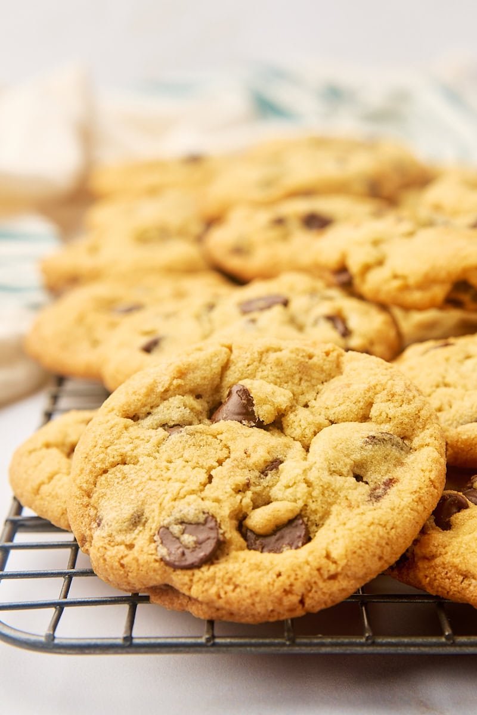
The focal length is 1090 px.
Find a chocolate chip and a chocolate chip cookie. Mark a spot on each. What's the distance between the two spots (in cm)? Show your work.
Chocolate chip: pixel (279, 537), depth ≈ 21.3 cm
Chocolate chip cookie: pixel (257, 476), depth ≈ 22.1 cm
Difference across the image ≈ 1.2 cm
Depth difference = 22.1 − 21.3 = 0.8 cm
Straight-line distance = √(difference across the image² + depth difference²) = √(1.2² + 0.8²) = 1.4 cm
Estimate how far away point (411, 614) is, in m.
0.230
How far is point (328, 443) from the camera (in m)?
0.225
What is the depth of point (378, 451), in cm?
22.2
